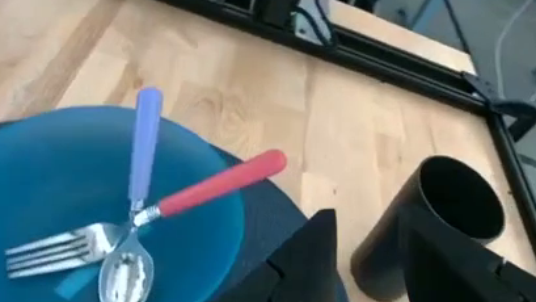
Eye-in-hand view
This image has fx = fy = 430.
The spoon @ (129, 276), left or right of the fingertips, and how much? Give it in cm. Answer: Left by 14.3 cm.
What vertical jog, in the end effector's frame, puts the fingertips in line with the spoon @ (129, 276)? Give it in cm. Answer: Down by 12.3 cm.
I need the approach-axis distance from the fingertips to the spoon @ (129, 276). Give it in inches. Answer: 5.5 in.
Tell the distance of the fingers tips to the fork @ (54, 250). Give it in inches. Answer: 10.5 in.
